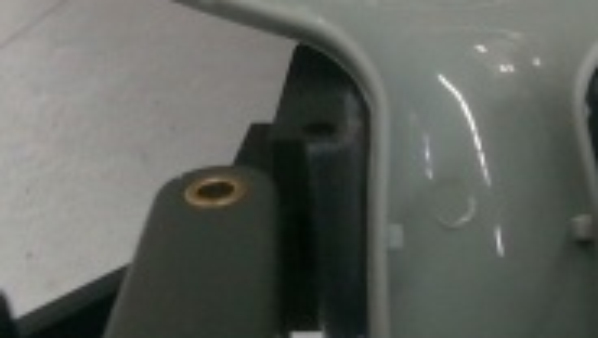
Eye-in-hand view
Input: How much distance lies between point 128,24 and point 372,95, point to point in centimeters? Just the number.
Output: 10.7
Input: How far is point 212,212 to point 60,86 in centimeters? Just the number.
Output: 11.1
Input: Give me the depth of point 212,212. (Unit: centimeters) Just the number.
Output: 7.7
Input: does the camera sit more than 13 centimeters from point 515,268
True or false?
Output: False
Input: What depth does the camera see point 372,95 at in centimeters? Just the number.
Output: 9.1
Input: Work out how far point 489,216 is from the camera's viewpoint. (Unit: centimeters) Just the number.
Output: 8.9
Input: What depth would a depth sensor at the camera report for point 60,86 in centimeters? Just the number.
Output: 17.5
